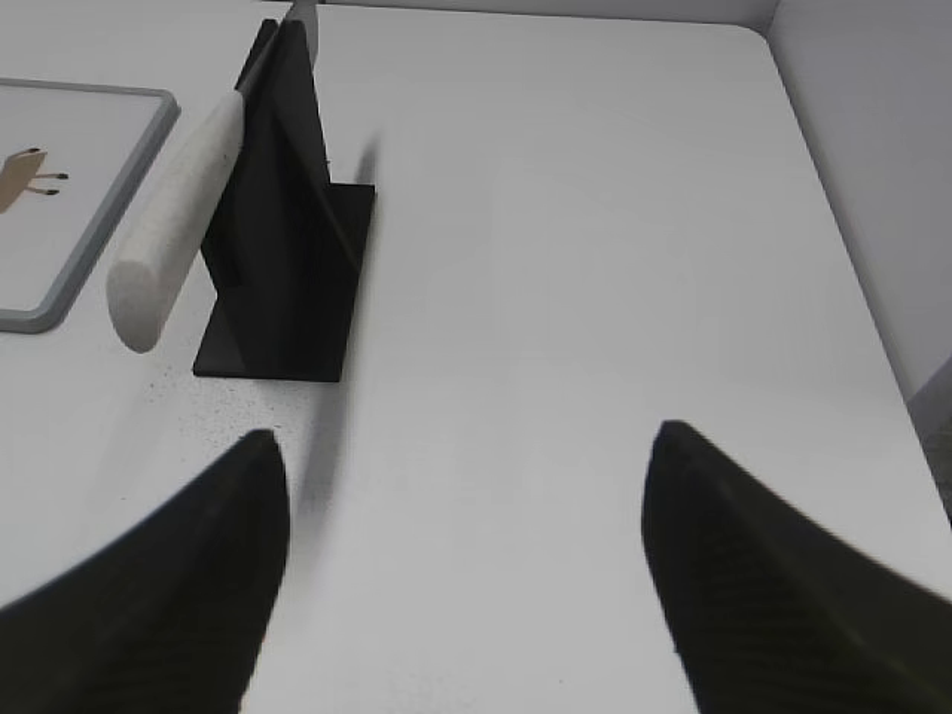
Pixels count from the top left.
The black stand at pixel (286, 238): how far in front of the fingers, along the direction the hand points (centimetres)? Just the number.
26.7
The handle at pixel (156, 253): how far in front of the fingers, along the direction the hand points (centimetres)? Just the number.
13.9
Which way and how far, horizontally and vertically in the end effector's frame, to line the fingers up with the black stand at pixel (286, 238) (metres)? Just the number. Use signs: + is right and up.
(-0.091, -0.041)
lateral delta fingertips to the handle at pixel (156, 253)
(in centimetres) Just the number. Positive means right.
-10.4
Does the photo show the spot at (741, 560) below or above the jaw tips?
below
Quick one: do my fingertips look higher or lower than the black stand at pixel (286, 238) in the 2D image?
lower
